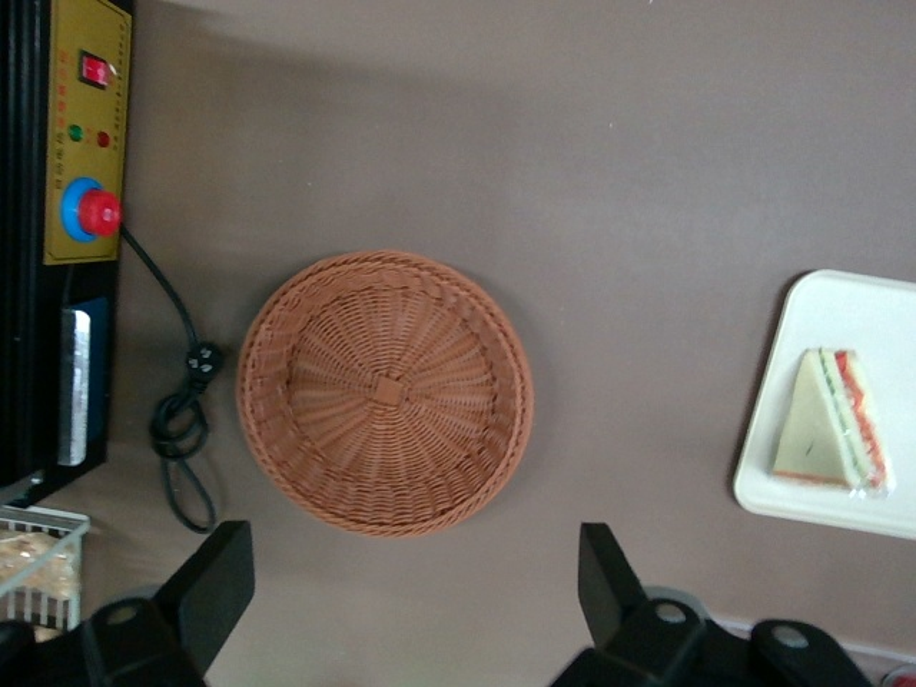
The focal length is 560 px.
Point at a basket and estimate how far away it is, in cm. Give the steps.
Position in the image: (387, 394)
Edge pixels: (243, 346), (526, 440)
Apparent size = sqrt((526 - 243)^2 + (440 - 346)^2) = 298 px
Physical size: about 28.9 cm
Depth = focal length * physical size / apparent size = 560 * 28.9 / 298 = 54.3 cm
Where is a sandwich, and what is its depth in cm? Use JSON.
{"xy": [832, 404], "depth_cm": 53.6}
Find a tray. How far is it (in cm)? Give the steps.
Position in the image: (863, 314)
Edge pixels: (822, 522), (863, 275)
Apparent size = sqrt((863 - 822)^2 + (522 - 275)^2) = 250 px
Physical size: about 27.0 cm
Depth = focal length * physical size / apparent size = 560 * 27.0 / 250 = 60.5 cm
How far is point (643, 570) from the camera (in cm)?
63.3
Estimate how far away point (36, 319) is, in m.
0.47
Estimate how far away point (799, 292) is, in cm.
55.4
